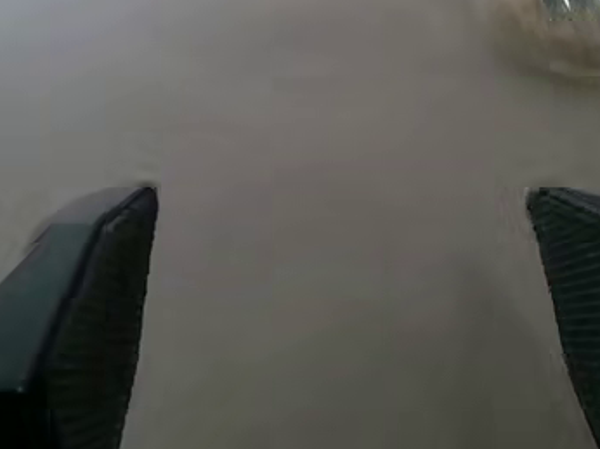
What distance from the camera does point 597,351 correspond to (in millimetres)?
83

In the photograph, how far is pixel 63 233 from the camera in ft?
0.252

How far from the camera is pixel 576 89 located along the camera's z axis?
0.151 meters

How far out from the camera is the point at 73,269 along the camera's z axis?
70 millimetres

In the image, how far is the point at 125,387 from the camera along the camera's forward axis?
0.080m

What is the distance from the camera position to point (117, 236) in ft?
0.263

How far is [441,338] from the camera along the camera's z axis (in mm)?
95

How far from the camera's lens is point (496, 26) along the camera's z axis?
0.166 m

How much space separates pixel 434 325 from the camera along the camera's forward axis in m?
0.098

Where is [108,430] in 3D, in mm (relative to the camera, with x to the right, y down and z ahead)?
(-20, 22, 74)

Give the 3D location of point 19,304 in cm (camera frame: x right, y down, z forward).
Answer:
(-2.7, 0.8, 6.6)
